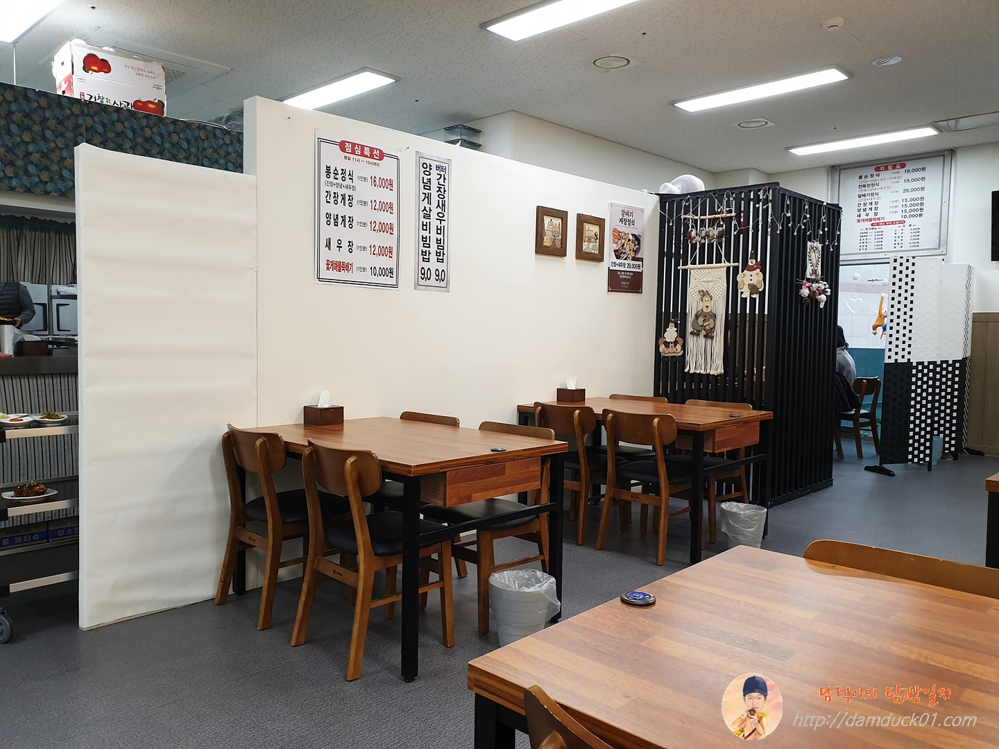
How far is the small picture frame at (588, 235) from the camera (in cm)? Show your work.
Endpoints: (590, 215), (588, 260)
Physical size ≈ 30.0 cm
Size in pixels = √((590 − 588)² + (260 − 215)²) = 45 px
Focal length ≈ 750 px
Depth = focal length × physical size ÷ size in pixels = 750 × 30.0 ÷ 45 = 500.0 cm
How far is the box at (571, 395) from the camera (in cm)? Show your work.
Endpoints: (556, 395), (585, 395)
Physical size ≈ 18.6 cm
Size in pixels = 585 − 556 = 29 px
Depth = focal length × physical size ÷ size in pixels = 750 × 18.6 ÷ 29 = 481.0 cm
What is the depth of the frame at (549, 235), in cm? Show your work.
Endpoints: (552, 208), (550, 256)
Physical size ≈ 30.1 cm
Size in pixels = √((552 − 550)² + (256 − 208)²) = 48 px
Depth = focal length × physical size ÷ size in pixels = 750 × 30.1 ÷ 48 = 470.3 cm
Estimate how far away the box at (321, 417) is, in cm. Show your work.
Endpoints: (302, 415), (344, 415)
Physical size ≈ 19.0 cm
Size in pixels = 344 − 302 = 42 px
Depth = focal length × physical size ÷ size in pixels = 750 × 19.0 ÷ 42 = 339.3 cm
